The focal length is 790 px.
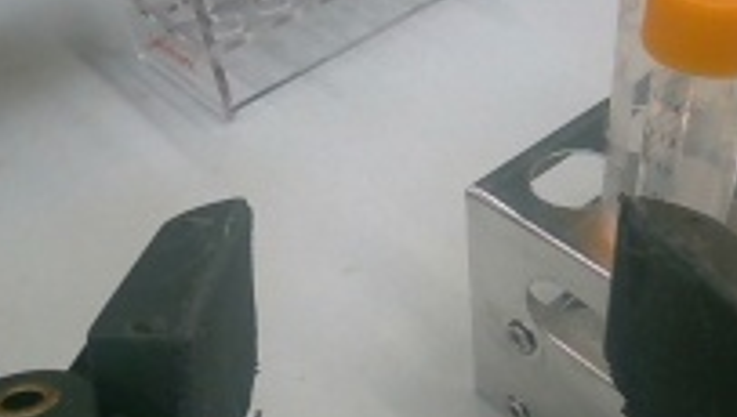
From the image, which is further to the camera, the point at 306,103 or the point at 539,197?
the point at 306,103

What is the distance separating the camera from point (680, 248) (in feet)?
0.295

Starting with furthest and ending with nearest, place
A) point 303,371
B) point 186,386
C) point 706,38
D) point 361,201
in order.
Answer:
1. point 361,201
2. point 303,371
3. point 706,38
4. point 186,386

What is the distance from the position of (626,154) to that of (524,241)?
3.0 centimetres

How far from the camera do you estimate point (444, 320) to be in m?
0.234

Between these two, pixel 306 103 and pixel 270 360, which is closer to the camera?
pixel 270 360

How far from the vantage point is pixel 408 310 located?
0.239 metres

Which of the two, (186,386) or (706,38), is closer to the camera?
(186,386)

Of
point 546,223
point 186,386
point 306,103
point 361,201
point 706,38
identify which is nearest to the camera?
point 186,386

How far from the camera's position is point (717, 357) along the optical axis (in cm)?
8.0

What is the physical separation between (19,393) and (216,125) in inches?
10.26

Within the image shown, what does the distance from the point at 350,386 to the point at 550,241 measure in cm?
9.0

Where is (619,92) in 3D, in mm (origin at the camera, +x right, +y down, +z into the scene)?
(53, -24, 167)

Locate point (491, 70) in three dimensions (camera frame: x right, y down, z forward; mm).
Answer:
(51, -57, 332)

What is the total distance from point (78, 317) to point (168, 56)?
139 millimetres

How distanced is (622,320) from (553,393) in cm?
8.5

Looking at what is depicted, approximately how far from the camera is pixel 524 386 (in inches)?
7.50

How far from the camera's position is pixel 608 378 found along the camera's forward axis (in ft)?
0.534

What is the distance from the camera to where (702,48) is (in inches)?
4.35

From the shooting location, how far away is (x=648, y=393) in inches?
3.71

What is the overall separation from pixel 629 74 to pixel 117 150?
0.725 feet

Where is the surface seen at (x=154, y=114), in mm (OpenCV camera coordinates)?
(-90, -39, 337)

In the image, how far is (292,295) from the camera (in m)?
0.250
